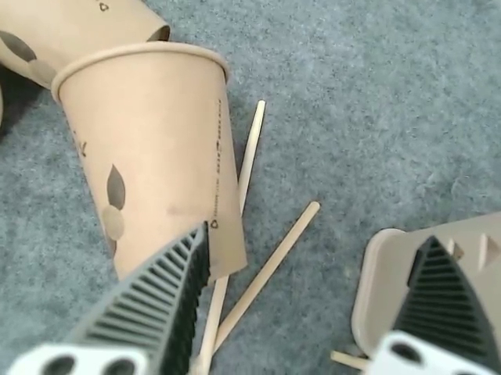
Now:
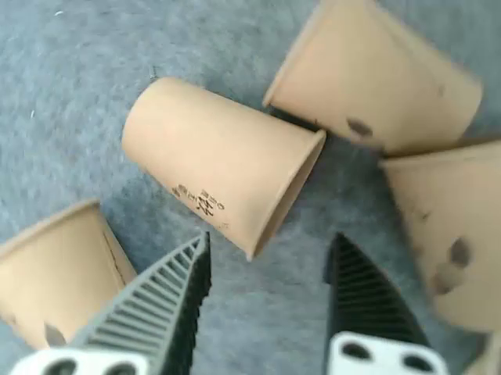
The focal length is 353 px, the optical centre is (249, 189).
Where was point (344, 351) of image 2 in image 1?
on the gripper
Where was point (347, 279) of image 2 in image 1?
on the gripper
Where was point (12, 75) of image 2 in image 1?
out of view
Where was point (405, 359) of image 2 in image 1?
on the gripper
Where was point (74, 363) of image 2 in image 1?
on the gripper
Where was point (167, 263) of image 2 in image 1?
on the gripper
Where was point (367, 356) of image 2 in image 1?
on the gripper
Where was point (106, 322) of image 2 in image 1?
on the gripper
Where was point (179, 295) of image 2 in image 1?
on the gripper
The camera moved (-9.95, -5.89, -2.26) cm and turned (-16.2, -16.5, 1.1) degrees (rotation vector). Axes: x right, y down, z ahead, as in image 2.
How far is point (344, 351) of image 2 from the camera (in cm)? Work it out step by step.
In image 1: it moves with the camera, so can't triangulate
Depth ~ 7.5 cm
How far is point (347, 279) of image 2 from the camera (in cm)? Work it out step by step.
In image 1: it moves with the camera, so can't triangulate
Depth ~ 10.1 cm
